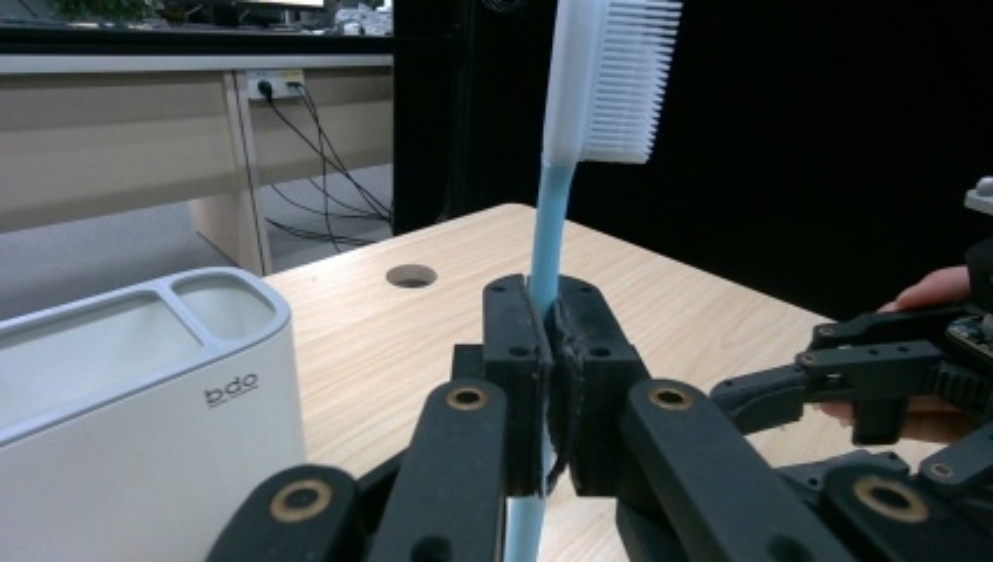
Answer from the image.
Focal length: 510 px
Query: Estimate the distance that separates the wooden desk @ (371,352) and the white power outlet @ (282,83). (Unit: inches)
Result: 54.3 in
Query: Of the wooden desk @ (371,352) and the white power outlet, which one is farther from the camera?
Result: The white power outlet
